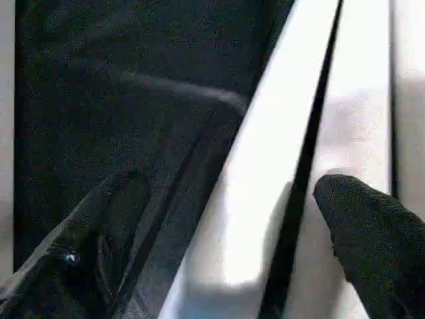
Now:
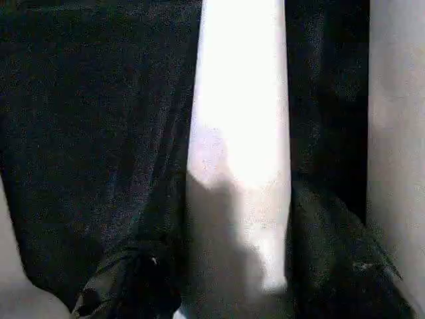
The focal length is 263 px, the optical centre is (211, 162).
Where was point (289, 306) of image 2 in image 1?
out of view
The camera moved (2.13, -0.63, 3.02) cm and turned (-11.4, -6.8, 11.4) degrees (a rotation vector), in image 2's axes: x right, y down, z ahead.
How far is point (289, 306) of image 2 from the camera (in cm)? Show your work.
In image 1: out of view, so can't triangulate
Estimated depth: about 8.3 cm
